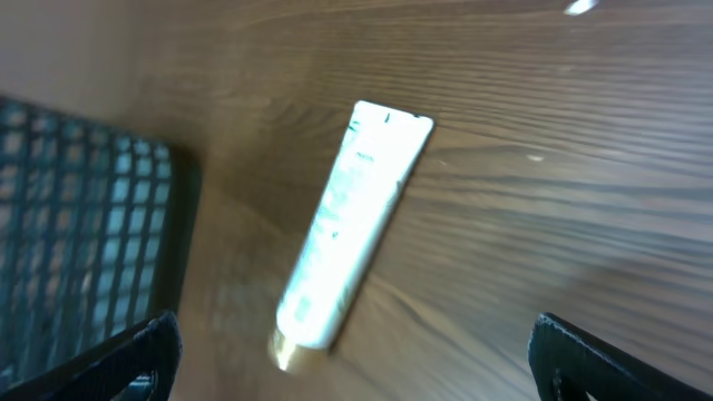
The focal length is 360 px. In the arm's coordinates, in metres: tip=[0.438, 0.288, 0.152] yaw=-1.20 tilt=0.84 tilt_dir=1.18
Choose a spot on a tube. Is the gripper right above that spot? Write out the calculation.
Tube: pixel (387, 131)
Going straight down, the gripper lands at: (519, 280)
Gap right in the picture ≈ -0.089 m
Gap up in the picture ≈ 0.105 m
Picture right, in the arm's axes = (cos(yaw), sin(yaw)) = (cos(-1.20), sin(-1.20)) = (0.362, -0.932)
Picture up, in the arm's axes = (-sin(yaw), cos(yaw)) = (0.932, 0.362)
Move = gap right * picture right + gap up * picture up = -0.089 * (0.362, -0.932) + 0.105 * (0.932, 0.362) = (0.066, 0.121) m
Goal = tip + move = (0.438, 0.288) + (0.066, 0.121) = (0.504, 0.409) m
Distance to move = sqrt(0.066^2 + 0.121^2) = 0.138 m
Lined up (within 0.02 m)? 0.138 >= 0.02, so no
